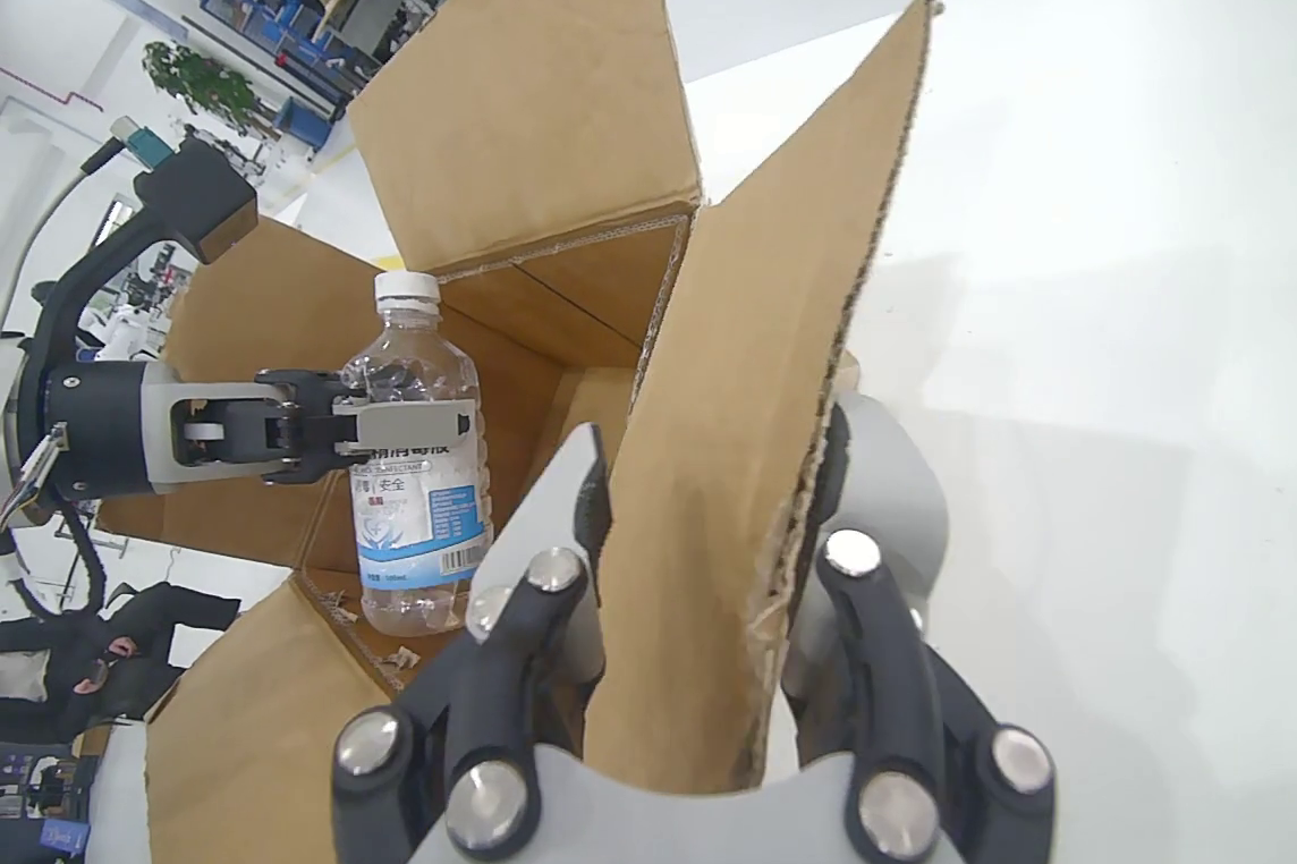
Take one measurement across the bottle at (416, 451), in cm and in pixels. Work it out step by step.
Actual size ≈ 18.9 cm
Edge pixels: (402, 271), (432, 633)
Size in the image = √((432 - 402)² + (633 - 271)²) = 363 px
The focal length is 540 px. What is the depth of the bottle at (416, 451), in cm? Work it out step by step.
Depth = focal length × actual size / size in the image = 540 × 18.9 / 363 = 28.1 cm
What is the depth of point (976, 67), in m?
0.339
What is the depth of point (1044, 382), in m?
0.259
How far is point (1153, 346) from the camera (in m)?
0.234
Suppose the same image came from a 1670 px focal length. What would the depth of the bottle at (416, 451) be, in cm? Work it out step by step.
Depth = focal length × actual size / size in the image = 1670 × 18.9 / 363 = 87.0 cm
